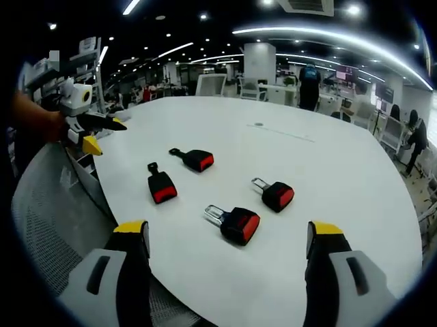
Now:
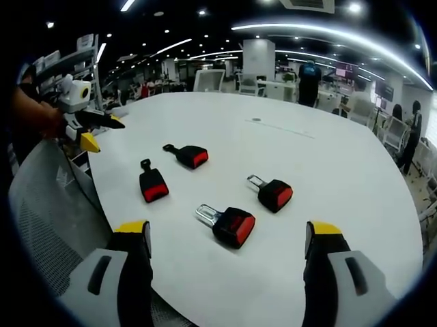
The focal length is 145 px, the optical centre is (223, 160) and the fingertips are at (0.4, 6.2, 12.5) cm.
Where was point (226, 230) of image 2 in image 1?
[233, 228]
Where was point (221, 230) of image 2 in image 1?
[228, 229]
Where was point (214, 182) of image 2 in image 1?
[220, 185]
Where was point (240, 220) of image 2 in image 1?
[246, 219]
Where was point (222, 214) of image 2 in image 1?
[229, 213]
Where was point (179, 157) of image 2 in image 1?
[185, 160]
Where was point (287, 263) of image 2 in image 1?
[289, 260]
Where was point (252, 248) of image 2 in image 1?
[257, 245]
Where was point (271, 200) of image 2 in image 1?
[274, 201]
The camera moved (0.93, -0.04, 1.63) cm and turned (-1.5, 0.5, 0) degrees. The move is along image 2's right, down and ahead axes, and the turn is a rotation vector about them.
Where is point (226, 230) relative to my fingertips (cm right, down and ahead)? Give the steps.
Same point in image 1: (233, 228)
Lens distortion: small
Corrected for the turn = (233, 228) rotated by (1.5, -0.5, 0) degrees = (232, 223)
Disparity in y = 223 − 230 = -7 px, too small to triangulate
Estimated depth ≈ 17.3 cm
Right of the camera ≈ 0.4 cm
Down from the camera ≈ 9.2 cm
From the fingertips = (right, down, depth) − fingertips = (0.4, 9.2, 17.3) − (0.4, 6.2, 12.5) = (0.0, 3.0, 4.8) cm
Would closing now pinch that exact spot? no
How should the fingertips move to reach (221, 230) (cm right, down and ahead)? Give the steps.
Same point in image 1: (228, 229)
Lens distortion: small
Corrected for the turn = (228, 229) rotated by (1.5, -0.5, 0) degrees = (227, 224)
Disparity in x = 227 − 221 = 6 px, too small to triangulate
Estimated depth ≈ 17.6 cm
Right of the camera ≈ -0.2 cm
Down from the camera ≈ 9.4 cm
From the fingertips = (right, down, depth) − fingertips = (-0.2, 9.4, 17.6) − (0.4, 6.2, 12.5) = (-0.6, 3.2, 5.1) cm
Would closing now pinch that exact spot? no
